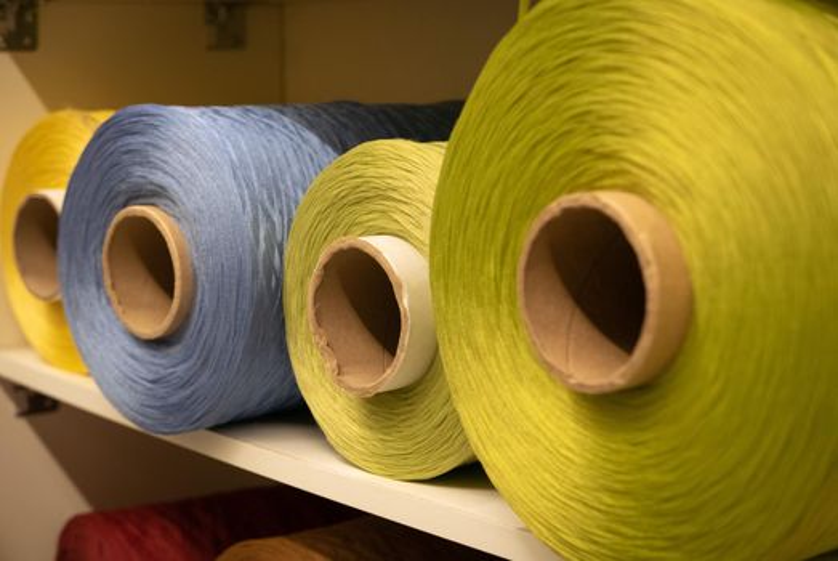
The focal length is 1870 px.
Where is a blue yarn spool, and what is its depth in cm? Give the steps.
Location: (223, 241)
Opposite edges: (117, 407), (290, 106)
Size in the image = √((290 − 117)² + (407 − 106)²) = 347 px
True size ≈ 14.6 cm
Depth = focal length × true size / size in the image = 1870 × 14.6 / 347 = 78.7 cm
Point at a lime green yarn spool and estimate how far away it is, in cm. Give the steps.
Location: (370, 314)
Opposite edges: (354, 151), (386, 475)
Size in the image = √((386 − 354)² + (475 − 151)²) = 326 px
True size ≈ 12.8 cm
Depth = focal length × true size / size in the image = 1870 × 12.8 / 326 = 73.4 cm
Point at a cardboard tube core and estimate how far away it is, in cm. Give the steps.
Location: (604, 290)
Opposite edges: (592, 193), (616, 390)
Size in the image = √((616 − 592)² + (390 − 193)²) = 198 px
True size ≈ 6.5 cm
Depth = focal length × true size / size in the image = 1870 × 6.5 / 198 = 61.4 cm
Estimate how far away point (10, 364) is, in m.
0.972
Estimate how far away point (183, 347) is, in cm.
79.0
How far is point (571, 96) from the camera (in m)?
0.603
